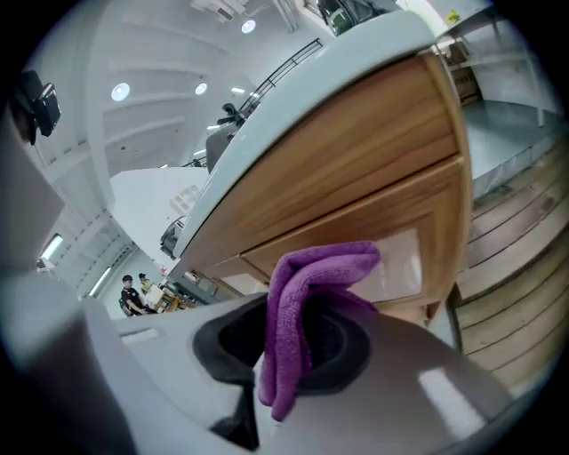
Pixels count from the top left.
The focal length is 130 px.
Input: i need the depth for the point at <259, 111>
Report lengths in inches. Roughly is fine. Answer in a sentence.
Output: The camera is 3 in from the point at <259, 111>.
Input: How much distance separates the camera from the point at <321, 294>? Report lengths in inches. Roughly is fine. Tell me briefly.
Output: Looks like 4 in.
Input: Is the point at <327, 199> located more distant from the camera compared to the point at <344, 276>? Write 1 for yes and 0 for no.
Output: 1
